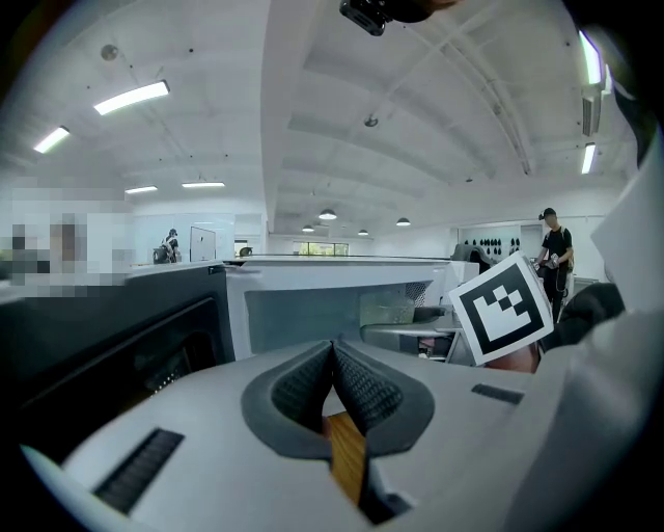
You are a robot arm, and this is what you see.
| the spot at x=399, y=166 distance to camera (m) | 4.25 |
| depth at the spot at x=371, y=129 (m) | 2.86 |
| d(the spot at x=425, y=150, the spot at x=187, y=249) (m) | 7.59 |
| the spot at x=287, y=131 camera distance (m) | 2.90 |
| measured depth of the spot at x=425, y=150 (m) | 3.29 |
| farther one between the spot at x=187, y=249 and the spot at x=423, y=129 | spot at x=187, y=249 |
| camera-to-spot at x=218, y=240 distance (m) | 5.17 |
